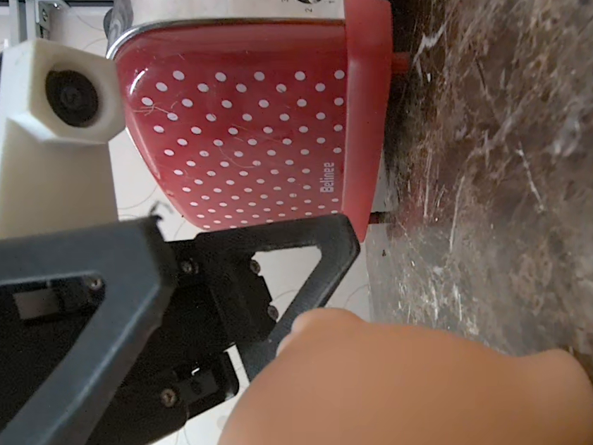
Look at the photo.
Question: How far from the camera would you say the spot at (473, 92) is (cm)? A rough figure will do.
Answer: Roughly 19 cm.

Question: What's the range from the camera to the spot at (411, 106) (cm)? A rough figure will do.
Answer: I'd estimate 30 cm.

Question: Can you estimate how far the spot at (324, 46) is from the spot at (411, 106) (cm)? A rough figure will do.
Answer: My estimate is 6 cm.

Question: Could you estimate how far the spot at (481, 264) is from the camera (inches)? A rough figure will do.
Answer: About 7 in from the camera.

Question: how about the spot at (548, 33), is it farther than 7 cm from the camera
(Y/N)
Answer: Y

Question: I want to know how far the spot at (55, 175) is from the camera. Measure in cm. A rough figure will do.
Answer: Maybe 19 cm.

